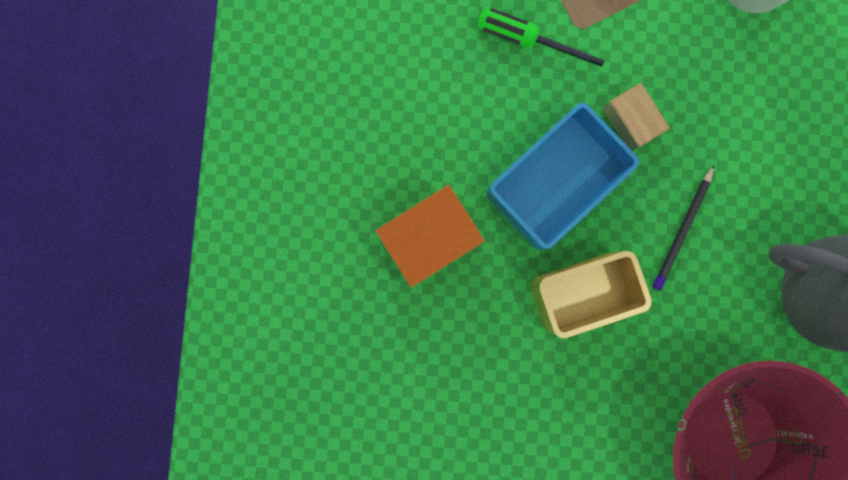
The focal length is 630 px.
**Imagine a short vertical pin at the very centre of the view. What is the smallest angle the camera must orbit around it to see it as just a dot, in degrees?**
Roughly 3°.

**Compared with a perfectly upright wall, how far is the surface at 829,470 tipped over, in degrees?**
Roughly 26°.

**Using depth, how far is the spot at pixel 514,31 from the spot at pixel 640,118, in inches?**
Roughly 4 in.

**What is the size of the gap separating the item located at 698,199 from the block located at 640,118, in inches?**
Roughly 2 in.

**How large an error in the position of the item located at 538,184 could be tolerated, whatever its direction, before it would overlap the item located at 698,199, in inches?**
Roughly 2 in.

